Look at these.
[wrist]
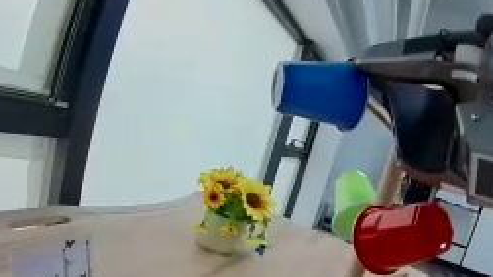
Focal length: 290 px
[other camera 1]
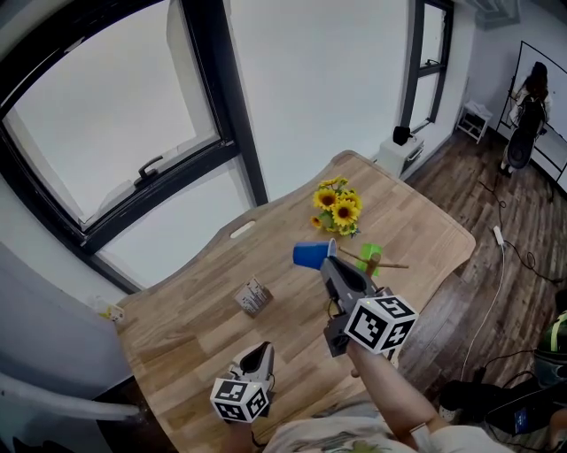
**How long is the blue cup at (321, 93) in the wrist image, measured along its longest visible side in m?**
0.089

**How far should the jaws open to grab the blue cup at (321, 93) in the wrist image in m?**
0.053

